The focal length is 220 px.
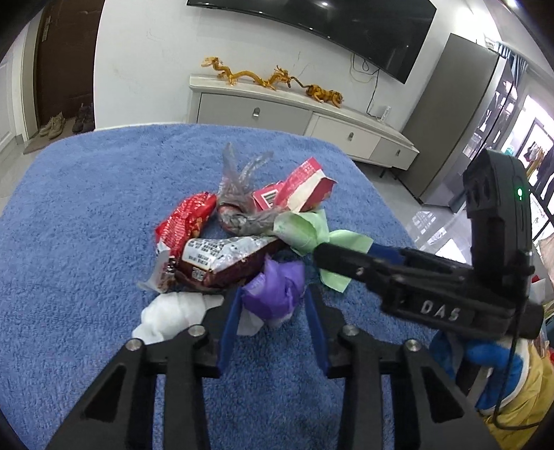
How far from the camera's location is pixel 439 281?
84mm

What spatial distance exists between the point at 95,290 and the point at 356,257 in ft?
0.626

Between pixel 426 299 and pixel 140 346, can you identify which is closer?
pixel 140 346

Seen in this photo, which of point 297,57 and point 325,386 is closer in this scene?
point 325,386

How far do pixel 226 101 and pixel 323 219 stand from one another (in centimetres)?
90.1

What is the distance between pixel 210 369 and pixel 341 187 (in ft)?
0.975

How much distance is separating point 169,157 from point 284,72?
1061 mm

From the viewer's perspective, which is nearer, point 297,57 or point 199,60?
point 199,60

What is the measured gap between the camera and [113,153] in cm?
21.7

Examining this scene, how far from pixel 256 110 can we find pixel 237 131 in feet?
2.375

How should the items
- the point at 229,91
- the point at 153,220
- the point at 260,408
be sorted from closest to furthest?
the point at 260,408 < the point at 153,220 < the point at 229,91

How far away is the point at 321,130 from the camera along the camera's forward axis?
1158mm

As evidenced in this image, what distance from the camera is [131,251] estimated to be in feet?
0.484

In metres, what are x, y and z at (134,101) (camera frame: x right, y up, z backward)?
(-0.790, 0.707, -0.867)

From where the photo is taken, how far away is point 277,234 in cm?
15.4

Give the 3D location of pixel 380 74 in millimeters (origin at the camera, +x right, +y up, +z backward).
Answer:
(785, 1146, -1198)

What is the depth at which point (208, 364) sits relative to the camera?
0.060 metres

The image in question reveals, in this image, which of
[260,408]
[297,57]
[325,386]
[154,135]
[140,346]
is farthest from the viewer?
[297,57]

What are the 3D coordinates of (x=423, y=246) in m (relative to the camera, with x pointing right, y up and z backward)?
(0.997, -0.139, -1.216)

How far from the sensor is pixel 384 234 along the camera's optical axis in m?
0.268

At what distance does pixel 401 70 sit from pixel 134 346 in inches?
74.63

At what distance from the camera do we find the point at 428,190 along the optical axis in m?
1.579

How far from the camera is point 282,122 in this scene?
1037 millimetres
